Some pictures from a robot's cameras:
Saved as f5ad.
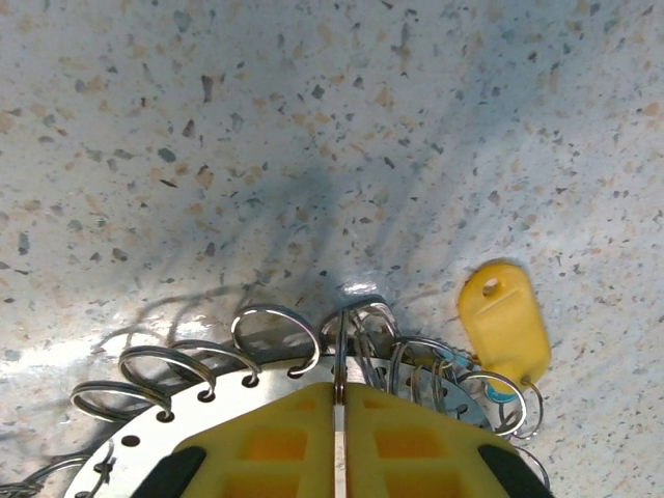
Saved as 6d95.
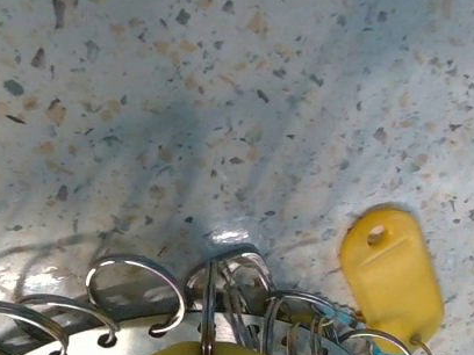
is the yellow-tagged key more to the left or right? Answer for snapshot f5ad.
Right
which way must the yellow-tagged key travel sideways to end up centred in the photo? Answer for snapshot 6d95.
Left
